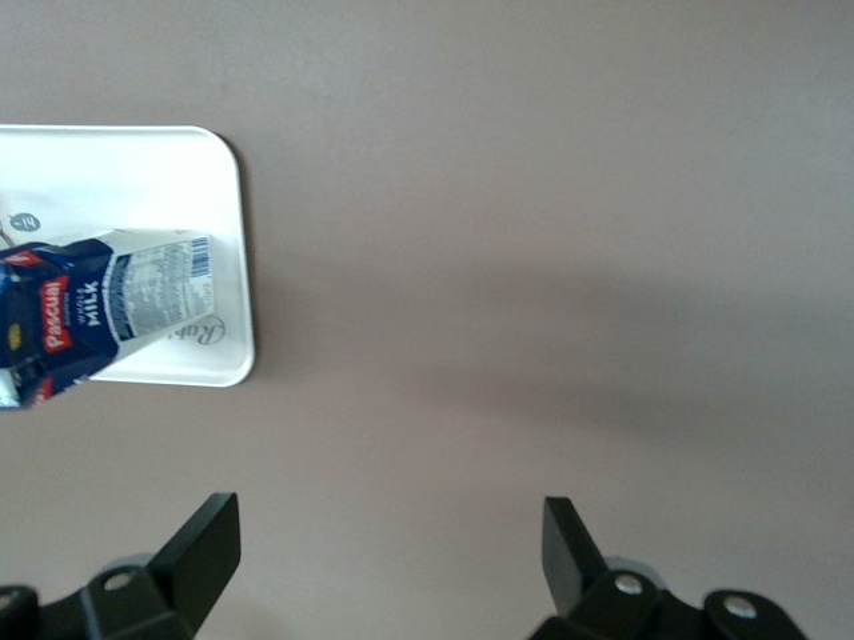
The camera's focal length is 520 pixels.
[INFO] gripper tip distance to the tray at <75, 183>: 0.427 m
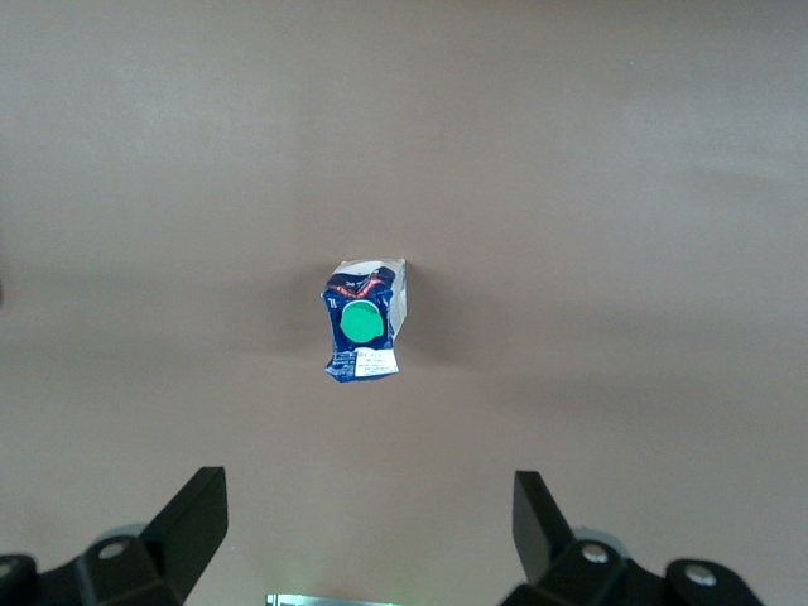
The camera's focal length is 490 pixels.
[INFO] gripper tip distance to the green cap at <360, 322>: 0.232 m
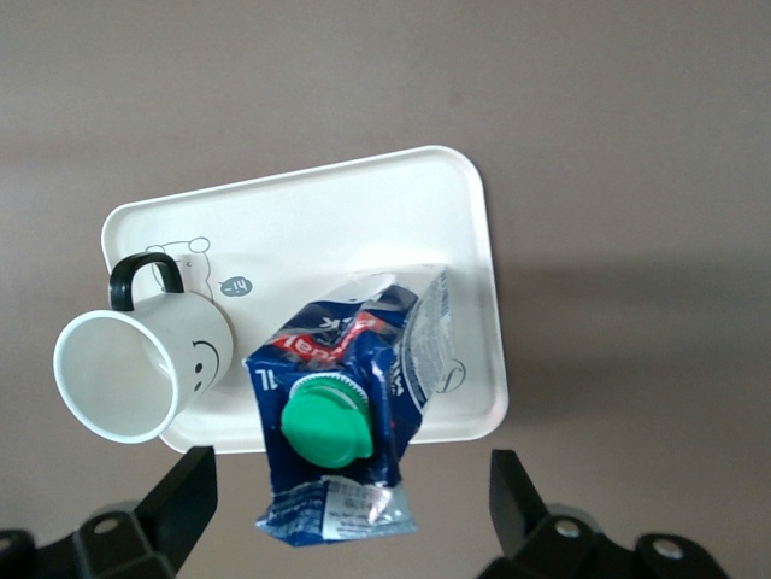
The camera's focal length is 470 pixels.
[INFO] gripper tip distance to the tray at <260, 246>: 0.238 m
